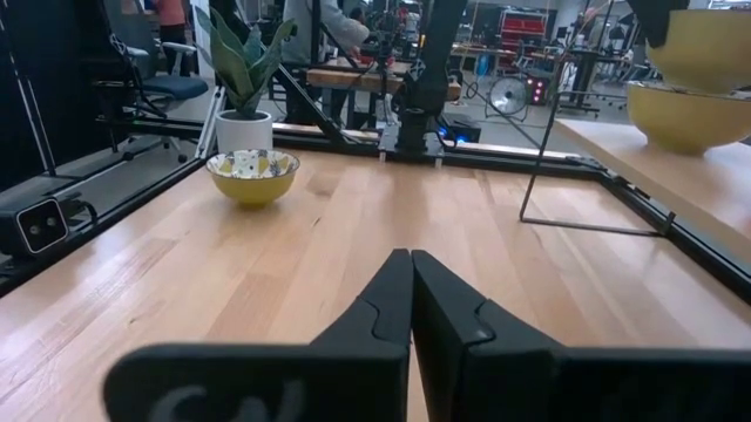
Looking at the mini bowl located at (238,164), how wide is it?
The true width of the mini bowl located at (238,164) is 10.3 cm.
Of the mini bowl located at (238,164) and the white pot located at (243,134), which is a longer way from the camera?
When the mini bowl located at (238,164) and the white pot located at (243,134) are compared by camera distance, the farther is the white pot.
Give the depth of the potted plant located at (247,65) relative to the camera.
In camera coordinates, the potted plant located at (247,65) has a depth of 60.9 cm.
